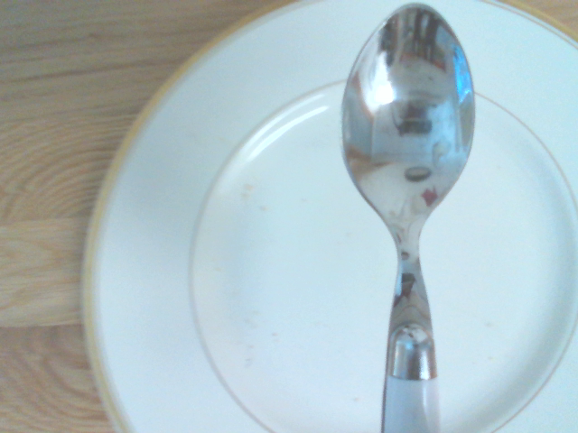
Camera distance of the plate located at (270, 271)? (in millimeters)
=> about 253 millimeters
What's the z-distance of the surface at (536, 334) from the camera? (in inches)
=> about 9.7 inches
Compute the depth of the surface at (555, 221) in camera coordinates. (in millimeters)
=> about 248 millimeters
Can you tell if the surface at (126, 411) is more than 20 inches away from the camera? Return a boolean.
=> false
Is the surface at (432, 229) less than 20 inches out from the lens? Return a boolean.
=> true
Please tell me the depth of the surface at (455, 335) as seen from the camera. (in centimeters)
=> about 25.0 centimeters
